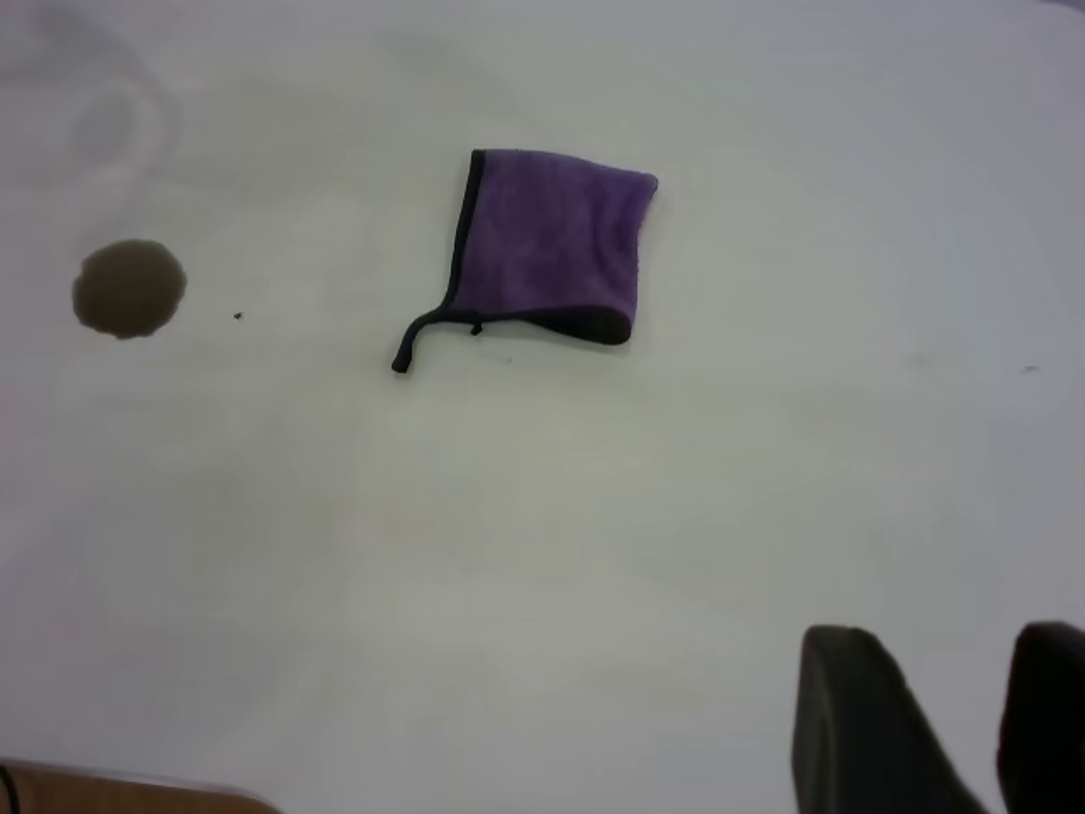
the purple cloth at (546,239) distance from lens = 58 cm.
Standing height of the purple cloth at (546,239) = 2 cm.
